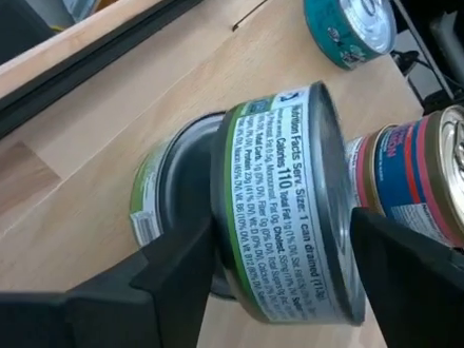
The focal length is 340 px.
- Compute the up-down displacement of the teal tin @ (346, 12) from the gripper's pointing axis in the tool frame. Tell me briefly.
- It's 74 mm up.
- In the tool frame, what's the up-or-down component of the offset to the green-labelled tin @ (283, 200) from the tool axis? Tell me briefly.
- It's 13 mm up.
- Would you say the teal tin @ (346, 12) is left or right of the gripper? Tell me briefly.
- It's right for the teal tin @ (346, 12).
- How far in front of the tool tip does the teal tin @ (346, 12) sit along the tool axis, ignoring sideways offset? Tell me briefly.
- 181 mm from the fingertips.
